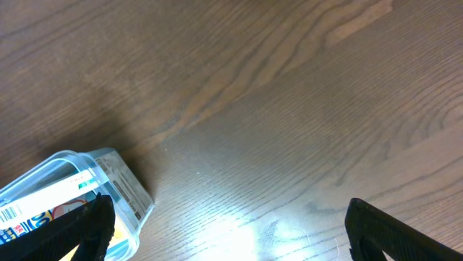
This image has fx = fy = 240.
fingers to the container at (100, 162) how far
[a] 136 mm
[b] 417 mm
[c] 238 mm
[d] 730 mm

c

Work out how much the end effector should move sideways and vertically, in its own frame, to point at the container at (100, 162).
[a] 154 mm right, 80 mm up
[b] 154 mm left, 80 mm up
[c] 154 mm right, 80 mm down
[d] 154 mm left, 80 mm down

d

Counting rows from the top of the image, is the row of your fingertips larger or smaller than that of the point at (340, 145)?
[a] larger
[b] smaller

a

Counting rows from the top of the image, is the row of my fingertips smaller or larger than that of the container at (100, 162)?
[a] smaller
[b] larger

b

